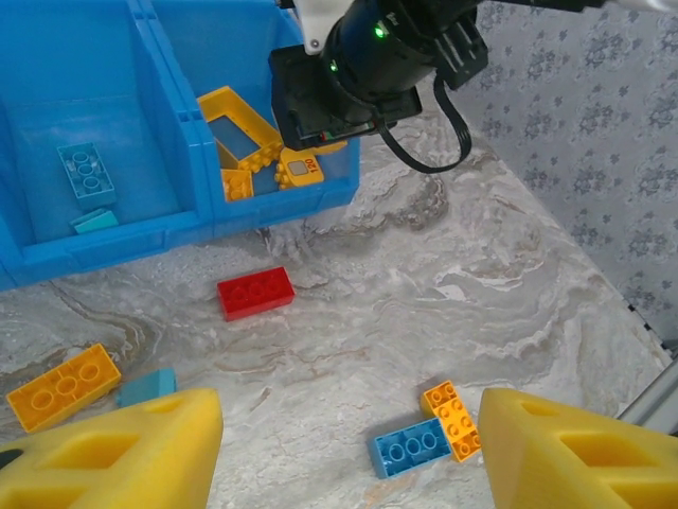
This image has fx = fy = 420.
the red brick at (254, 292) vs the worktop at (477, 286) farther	the worktop
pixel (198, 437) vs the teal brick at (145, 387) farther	the teal brick at (145, 387)
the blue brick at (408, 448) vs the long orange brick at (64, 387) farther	the blue brick
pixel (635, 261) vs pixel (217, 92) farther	pixel (635, 261)
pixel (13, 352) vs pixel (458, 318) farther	pixel (458, 318)
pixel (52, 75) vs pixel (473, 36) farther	pixel (52, 75)
